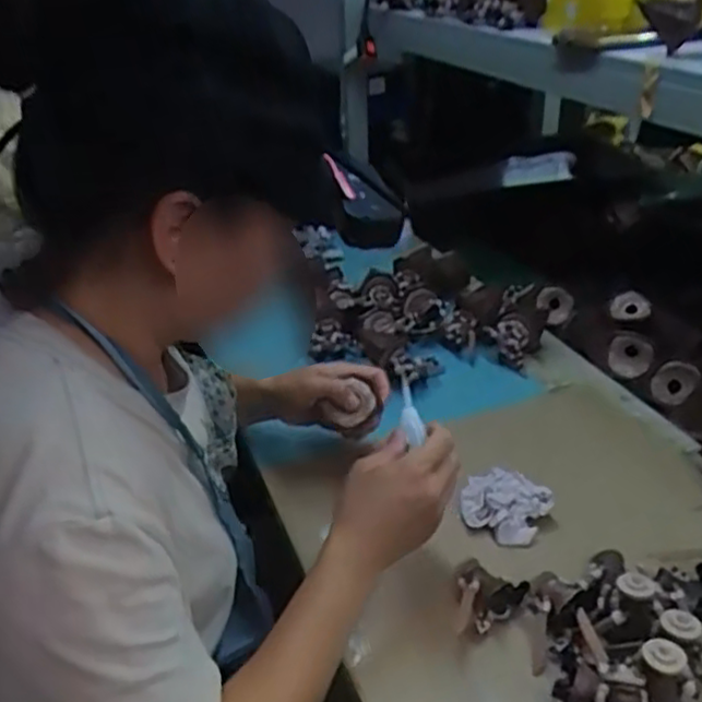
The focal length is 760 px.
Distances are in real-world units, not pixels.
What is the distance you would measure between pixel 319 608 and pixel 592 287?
3.034 ft

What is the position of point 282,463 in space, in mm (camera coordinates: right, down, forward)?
(-72, 118, 793)

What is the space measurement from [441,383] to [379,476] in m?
0.357

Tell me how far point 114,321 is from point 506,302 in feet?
1.942

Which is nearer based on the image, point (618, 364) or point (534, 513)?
point (534, 513)

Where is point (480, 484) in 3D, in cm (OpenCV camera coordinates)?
(12.4, 12.7, 72.2)

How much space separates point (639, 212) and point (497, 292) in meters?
0.421

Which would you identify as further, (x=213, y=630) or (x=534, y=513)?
(x=534, y=513)

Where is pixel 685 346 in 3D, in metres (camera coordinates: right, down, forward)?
(0.389, -0.005, 0.884)

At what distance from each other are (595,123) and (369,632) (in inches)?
55.39

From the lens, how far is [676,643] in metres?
0.524

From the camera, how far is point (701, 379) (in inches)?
33.33

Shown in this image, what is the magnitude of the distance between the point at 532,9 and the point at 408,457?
31.73 inches

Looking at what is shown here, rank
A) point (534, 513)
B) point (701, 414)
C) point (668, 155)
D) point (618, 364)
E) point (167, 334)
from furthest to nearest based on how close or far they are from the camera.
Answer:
point (668, 155) → point (618, 364) → point (701, 414) → point (534, 513) → point (167, 334)

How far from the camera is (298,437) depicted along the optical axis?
0.789 m

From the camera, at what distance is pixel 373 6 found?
1407 millimetres

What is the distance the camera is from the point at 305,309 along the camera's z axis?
3.235 ft

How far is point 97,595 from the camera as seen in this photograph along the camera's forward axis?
42.6cm

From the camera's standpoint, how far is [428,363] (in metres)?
0.909

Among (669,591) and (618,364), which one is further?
(618,364)

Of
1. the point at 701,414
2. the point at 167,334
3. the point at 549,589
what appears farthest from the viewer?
the point at 701,414

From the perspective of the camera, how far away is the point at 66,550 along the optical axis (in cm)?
41.9

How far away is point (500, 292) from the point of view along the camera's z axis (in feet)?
3.270
